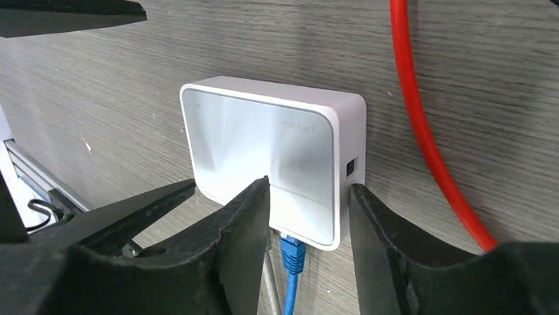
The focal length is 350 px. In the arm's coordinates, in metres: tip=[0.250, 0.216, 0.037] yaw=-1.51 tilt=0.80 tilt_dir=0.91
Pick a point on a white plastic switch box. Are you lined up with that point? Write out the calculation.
White plastic switch box: at (279, 131)
Where the gripper would land if it went straight down: (305, 187)
Offset right in the picture ≈ -0.014 m
Offset up in the picture ≈ 0.024 m
Picture right, in the arm's axes = (cos(yaw), sin(yaw)) = (cos(-1.51), sin(-1.51)) = (0.061, -0.998)
Picture up, in the arm's axes = (-sin(yaw), cos(yaw)) = (0.998, 0.061)
Move = offset right × picture right + offset up × picture up = -0.014 × (0.061, -0.998) + 0.024 × (0.998, 0.061) = (0.023, 0.015) m
Target = tip + move = (0.250, 0.216) + (0.023, 0.015) = (0.273, 0.231) m
Distance to move = √(0.023² + 0.015²) = 0.027 m
Lined up (within 0.02 m)? 0.027 ≥ 0.02, so no
